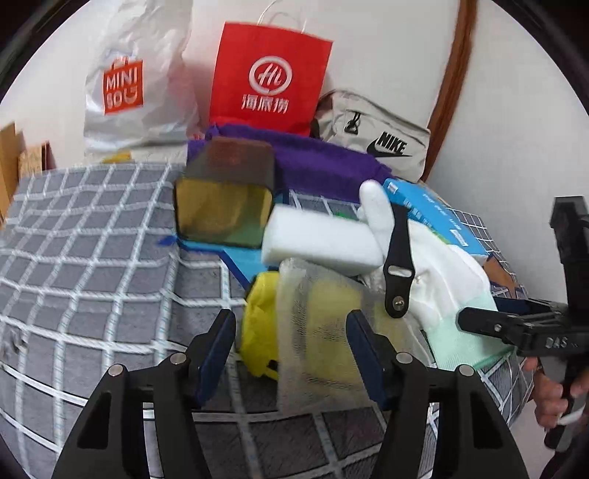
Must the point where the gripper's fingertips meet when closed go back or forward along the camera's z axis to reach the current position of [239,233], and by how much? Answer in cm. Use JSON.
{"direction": "forward", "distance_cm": 5.8}

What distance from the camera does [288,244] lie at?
13.3 cm

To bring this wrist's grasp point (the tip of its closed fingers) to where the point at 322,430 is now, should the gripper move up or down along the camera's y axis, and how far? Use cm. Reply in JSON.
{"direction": "down", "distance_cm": 6.2}

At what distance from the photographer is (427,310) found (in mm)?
146

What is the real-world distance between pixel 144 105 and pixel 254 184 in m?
0.318

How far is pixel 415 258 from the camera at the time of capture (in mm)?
154

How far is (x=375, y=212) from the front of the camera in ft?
0.477

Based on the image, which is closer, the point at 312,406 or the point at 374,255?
the point at 312,406

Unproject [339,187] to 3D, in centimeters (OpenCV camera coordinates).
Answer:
(6.7, -9.3, 29.6)

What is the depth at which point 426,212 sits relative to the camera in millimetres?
227

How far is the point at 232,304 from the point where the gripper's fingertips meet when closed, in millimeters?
43

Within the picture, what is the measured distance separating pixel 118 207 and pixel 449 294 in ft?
1.069

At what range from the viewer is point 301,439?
92mm

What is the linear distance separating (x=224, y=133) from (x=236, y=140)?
18.9 cm

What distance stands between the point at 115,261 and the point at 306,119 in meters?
0.453

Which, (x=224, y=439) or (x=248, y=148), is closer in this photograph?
(x=224, y=439)

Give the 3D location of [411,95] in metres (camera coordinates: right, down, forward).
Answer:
(0.405, -0.536, 0.532)

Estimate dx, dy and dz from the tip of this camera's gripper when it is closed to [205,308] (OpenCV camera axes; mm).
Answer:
(-56, 0, 10)

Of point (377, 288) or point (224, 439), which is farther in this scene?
point (377, 288)

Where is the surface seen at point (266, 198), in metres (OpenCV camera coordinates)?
(-0.018, -0.043, 0.165)

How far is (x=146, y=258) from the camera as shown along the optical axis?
0.158 meters

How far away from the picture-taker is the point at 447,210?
246 mm

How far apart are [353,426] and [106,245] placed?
0.771 ft

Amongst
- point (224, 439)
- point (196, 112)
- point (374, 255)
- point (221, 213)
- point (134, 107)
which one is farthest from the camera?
point (196, 112)

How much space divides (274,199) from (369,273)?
0.293 ft

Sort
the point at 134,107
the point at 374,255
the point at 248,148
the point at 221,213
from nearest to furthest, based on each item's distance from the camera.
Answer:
the point at 374,255 < the point at 221,213 < the point at 248,148 < the point at 134,107

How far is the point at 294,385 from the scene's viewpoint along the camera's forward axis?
10.2cm
